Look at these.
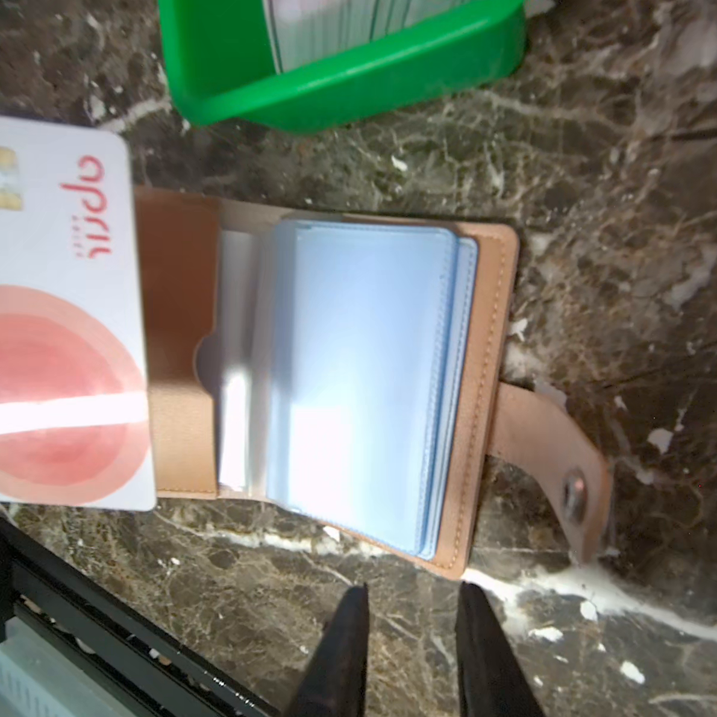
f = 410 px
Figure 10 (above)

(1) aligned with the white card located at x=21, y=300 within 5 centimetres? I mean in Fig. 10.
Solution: No.
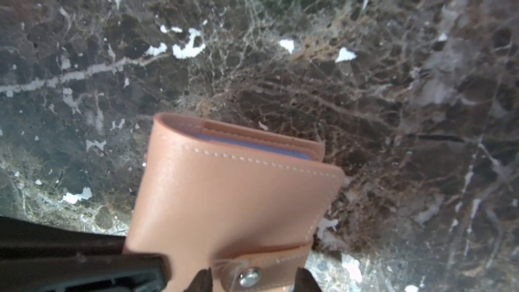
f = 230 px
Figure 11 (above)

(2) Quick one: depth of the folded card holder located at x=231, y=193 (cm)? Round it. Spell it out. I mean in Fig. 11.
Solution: Eight centimetres.
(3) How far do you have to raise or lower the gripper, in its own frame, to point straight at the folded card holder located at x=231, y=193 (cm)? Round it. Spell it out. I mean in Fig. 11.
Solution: Four centimetres up.
